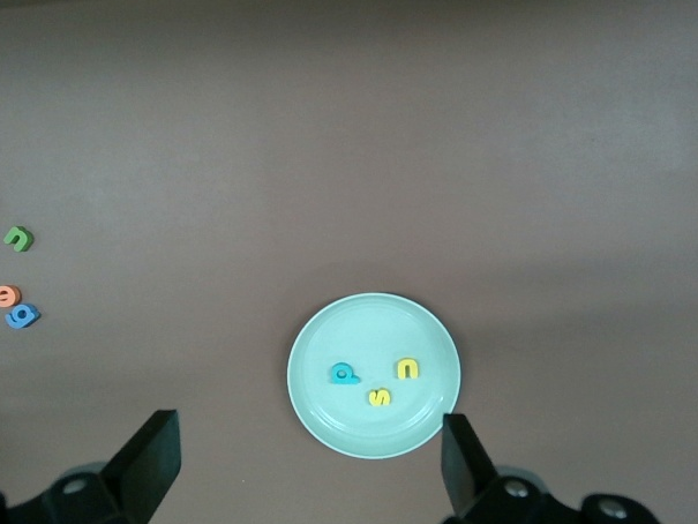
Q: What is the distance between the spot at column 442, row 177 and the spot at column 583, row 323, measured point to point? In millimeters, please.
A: around 240 millimeters
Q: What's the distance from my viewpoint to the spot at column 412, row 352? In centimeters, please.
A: around 52.6 centimeters
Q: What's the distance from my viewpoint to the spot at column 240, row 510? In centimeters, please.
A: around 55.6 centimeters
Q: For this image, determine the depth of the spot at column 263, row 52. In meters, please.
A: around 0.497 meters
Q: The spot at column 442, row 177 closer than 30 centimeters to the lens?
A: no
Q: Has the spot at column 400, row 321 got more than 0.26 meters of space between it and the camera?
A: yes
